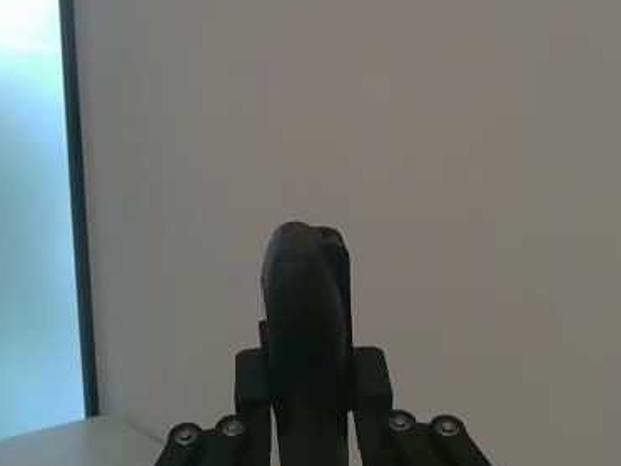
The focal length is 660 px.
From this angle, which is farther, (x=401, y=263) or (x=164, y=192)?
(x=164, y=192)

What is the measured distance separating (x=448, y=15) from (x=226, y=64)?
293 mm

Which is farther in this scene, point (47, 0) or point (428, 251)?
point (47, 0)

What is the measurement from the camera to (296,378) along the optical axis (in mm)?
157

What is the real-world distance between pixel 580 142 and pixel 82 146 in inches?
31.48

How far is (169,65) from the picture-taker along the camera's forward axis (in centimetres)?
80.3

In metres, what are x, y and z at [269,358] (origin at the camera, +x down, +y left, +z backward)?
(0.031, 0.010, -0.161)

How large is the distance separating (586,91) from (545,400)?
0.701ft

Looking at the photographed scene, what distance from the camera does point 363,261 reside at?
1.927ft

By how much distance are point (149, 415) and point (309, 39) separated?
23.97 inches

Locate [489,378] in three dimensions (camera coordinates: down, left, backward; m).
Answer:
(0.110, -0.136, -0.499)

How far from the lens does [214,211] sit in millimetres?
761

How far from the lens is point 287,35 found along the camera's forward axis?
0.635 metres

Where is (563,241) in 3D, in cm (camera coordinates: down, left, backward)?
(0.6, -17.0, -44.7)

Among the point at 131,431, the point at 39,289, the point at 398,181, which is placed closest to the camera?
the point at 398,181

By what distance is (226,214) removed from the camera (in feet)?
2.442

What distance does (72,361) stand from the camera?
1077 mm

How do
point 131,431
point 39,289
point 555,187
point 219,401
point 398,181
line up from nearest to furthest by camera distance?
point 555,187, point 398,181, point 219,401, point 131,431, point 39,289

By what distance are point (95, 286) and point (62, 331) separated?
0.100m

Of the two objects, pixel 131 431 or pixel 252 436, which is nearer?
pixel 252 436

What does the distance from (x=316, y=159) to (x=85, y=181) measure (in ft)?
1.797

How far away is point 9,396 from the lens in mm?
1043

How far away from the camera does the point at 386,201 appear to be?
1.838 ft
